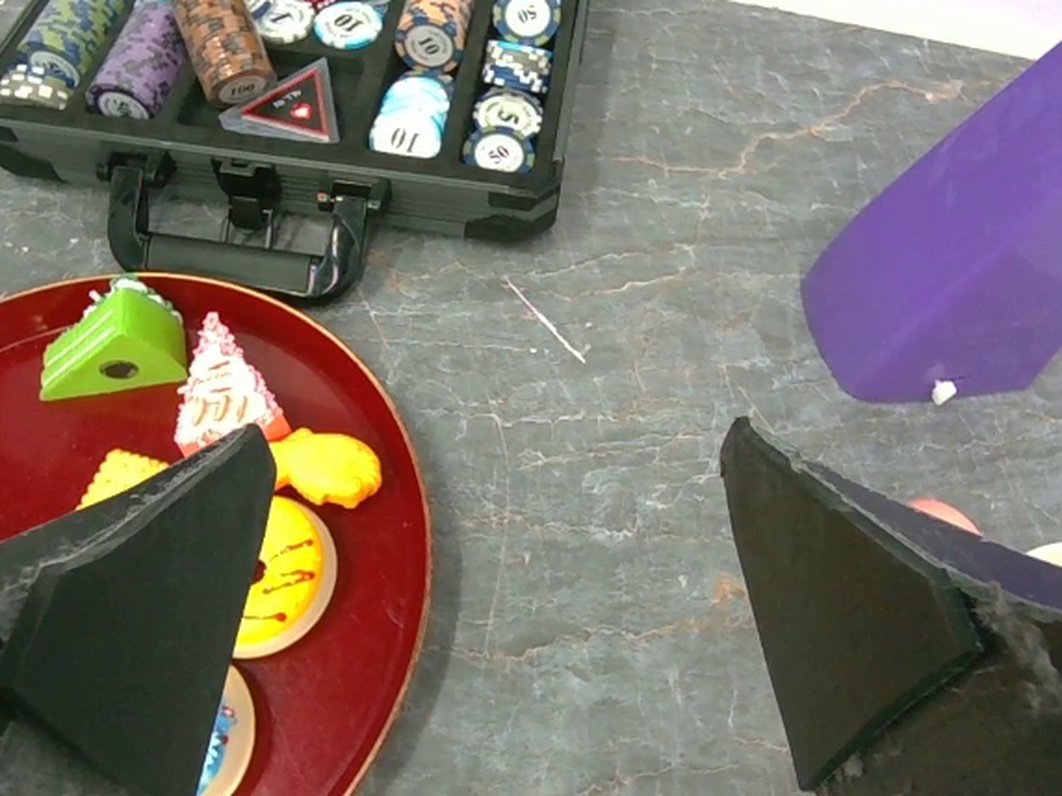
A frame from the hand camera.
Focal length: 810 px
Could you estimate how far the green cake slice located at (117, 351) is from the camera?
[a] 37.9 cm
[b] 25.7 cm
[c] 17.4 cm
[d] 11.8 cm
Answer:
[a] 37.9 cm
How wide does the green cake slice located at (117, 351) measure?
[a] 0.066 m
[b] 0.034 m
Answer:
[a] 0.066 m
